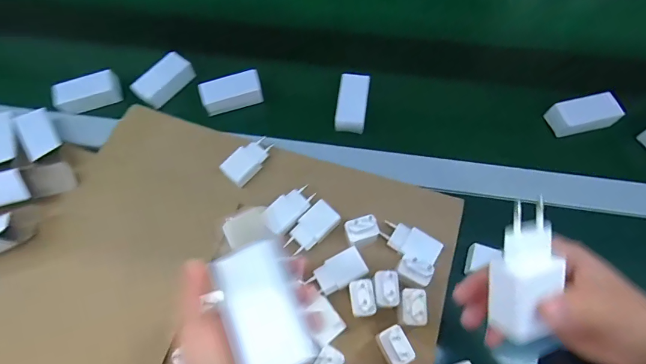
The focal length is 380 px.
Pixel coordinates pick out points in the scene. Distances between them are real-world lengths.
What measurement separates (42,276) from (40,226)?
6.9cm

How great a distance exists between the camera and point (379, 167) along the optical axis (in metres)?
0.56

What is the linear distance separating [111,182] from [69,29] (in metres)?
0.83

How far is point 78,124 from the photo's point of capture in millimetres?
615

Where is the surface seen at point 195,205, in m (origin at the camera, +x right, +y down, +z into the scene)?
(-0.199, 0.036, 0.592)

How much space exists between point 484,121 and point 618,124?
0.30 meters

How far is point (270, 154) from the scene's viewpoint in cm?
56.6

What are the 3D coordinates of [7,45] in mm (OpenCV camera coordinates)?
(-905, -390, 1088)

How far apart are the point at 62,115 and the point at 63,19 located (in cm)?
70.5

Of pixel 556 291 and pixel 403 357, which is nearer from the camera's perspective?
pixel 556 291

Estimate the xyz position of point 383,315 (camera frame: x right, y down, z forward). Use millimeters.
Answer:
(74, 162, 459)

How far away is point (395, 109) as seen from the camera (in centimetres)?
70.7

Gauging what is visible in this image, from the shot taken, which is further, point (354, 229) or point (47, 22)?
point (47, 22)

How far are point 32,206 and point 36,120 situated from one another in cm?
13.6

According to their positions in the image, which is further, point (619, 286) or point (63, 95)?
point (63, 95)

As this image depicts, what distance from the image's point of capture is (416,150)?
715 mm

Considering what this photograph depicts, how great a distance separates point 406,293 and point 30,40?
127.9 cm

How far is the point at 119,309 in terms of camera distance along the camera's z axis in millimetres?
509

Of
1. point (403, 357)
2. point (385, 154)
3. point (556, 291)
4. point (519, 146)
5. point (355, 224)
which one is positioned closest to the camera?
point (556, 291)

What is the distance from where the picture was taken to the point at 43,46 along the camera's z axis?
111.6cm

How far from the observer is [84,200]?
0.55 metres

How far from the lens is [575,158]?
700 millimetres

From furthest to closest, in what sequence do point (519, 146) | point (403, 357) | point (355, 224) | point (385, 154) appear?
point (519, 146), point (385, 154), point (355, 224), point (403, 357)
